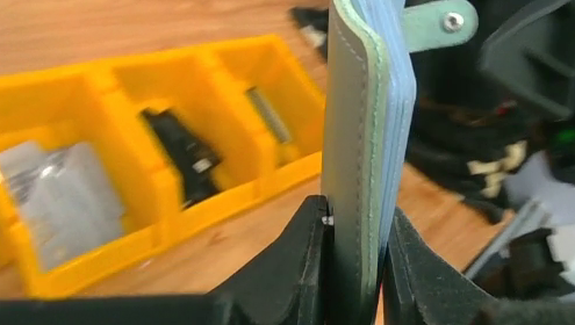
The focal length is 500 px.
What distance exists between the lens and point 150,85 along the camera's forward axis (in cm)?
55.8

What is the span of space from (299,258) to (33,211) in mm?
414

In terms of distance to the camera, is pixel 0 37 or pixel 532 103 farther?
pixel 0 37

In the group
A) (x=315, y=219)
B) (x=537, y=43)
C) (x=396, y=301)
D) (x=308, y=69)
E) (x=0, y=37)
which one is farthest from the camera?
(x=308, y=69)

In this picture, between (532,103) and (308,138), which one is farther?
(308,138)

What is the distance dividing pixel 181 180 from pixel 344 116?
448 mm

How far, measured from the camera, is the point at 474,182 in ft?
2.50

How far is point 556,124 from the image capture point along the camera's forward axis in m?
0.35

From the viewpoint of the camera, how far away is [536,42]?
227mm

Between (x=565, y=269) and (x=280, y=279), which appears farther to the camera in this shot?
(x=565, y=269)

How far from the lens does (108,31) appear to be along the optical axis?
623 mm

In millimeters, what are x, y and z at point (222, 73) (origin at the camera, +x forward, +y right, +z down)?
(560, -69, -97)

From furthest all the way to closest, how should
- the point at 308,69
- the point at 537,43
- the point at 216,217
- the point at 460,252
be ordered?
the point at 308,69 > the point at 460,252 > the point at 216,217 > the point at 537,43

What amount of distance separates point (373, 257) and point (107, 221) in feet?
1.38

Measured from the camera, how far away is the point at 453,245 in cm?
70.8

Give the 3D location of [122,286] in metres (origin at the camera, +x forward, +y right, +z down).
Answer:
(0.471, -0.143, 0.109)

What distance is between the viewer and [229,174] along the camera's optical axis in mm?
576

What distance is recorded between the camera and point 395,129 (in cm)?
9.8

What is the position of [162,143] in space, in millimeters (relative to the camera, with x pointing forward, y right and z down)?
(555, -130, -21)

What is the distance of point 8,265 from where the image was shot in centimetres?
43.9

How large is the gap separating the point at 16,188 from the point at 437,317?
1.525ft
